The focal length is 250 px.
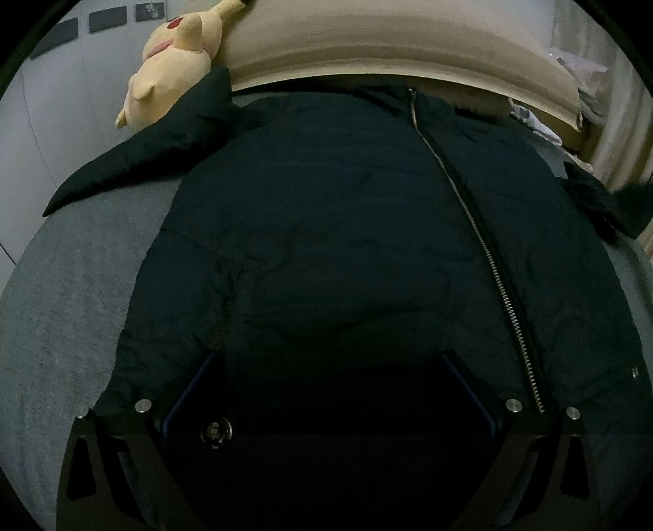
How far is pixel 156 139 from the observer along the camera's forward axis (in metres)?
0.191

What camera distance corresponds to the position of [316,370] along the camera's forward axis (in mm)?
106

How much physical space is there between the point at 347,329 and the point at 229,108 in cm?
27.5

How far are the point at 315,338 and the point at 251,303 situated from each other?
0.125 ft

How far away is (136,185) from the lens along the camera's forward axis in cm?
19.9

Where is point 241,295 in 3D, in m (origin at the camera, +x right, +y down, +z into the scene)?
(-0.045, 0.007, 0.127)

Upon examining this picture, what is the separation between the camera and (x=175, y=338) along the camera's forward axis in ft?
0.356

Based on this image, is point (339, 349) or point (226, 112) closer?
point (339, 349)

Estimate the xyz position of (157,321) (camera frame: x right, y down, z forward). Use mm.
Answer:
(-91, 21, 112)

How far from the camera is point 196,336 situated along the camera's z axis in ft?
0.368

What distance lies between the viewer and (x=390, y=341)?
0.113 metres

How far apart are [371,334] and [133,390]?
4.82 inches

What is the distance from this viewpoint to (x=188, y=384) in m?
0.079

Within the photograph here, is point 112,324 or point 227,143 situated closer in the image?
point 112,324

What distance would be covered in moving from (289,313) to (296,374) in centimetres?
3.0

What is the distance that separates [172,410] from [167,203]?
0.188 m

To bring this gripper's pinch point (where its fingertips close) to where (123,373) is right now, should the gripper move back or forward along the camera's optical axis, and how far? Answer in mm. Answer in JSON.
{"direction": "back", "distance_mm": 39}

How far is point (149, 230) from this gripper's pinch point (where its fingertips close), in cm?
16.3

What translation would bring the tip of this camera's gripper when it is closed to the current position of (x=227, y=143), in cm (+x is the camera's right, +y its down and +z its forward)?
(-10.8, -18.5, 9.8)

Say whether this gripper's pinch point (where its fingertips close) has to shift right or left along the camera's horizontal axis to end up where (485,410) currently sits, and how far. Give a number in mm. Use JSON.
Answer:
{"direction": "right", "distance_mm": 53}

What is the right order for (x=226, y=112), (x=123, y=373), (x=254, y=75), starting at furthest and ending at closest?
1. (x=254, y=75)
2. (x=226, y=112)
3. (x=123, y=373)

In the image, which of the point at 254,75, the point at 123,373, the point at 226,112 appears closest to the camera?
the point at 123,373

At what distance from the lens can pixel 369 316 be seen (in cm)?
12.0

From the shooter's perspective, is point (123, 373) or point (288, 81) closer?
point (123, 373)

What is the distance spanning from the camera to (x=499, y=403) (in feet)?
0.211

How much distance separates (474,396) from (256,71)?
736 millimetres

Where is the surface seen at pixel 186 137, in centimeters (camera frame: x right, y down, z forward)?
(-14.2, -14.6, 19.5)
